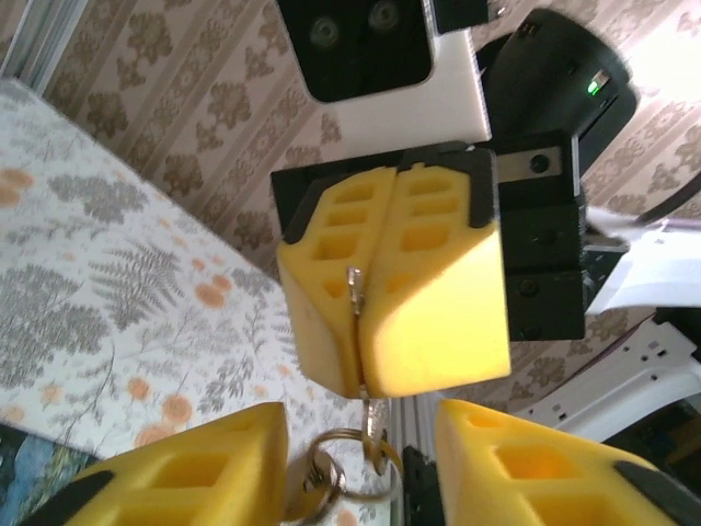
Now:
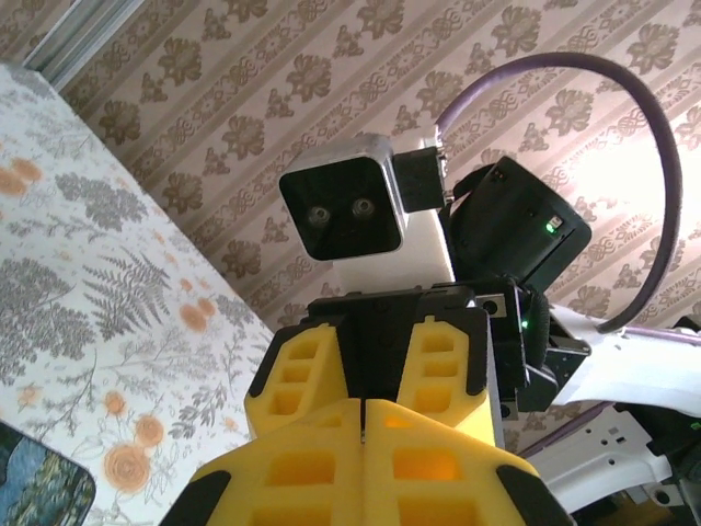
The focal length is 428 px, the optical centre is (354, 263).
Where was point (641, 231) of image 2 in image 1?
[673, 125]
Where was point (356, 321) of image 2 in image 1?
moved
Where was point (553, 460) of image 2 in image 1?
[592, 383]
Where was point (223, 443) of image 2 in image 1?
hidden
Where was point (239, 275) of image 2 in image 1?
[254, 246]
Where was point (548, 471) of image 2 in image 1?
[586, 395]
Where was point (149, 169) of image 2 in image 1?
[145, 156]
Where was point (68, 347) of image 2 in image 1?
[84, 344]
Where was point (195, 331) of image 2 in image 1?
[213, 308]
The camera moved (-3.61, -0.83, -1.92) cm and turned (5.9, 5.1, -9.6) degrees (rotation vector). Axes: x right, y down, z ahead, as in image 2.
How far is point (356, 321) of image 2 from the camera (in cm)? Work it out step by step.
Same point in image 1: it moved, so can't triangulate
Depth by eye ~ 17.6 cm
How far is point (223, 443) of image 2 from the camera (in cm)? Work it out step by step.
Same point in image 1: hidden, so can't triangulate
Depth by eye ~ 43.9 cm
